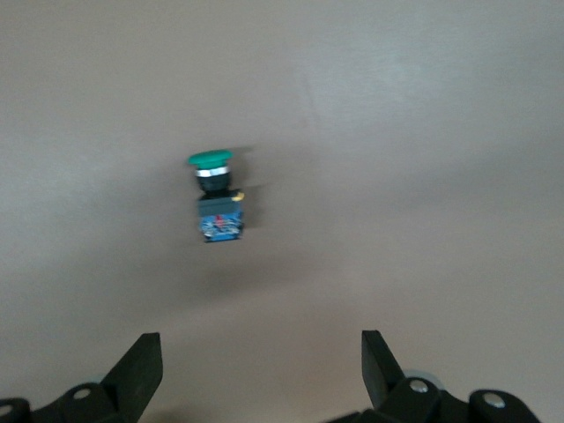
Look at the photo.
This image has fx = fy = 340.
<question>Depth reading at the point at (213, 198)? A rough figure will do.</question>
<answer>approx. 11 inches</answer>
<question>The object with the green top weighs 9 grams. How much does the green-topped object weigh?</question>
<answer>It weighs 9 grams.</answer>
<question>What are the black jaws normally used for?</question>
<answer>They are normally used for gripping and picking up objects.</answer>
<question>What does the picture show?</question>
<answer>A small object with a green round top and a blue base lies on a plain greyish surface, with two black gripper fingers at the bottom edge.</answer>
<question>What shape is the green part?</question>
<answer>The green part is a rounded disc, like a flat cap.</answer>
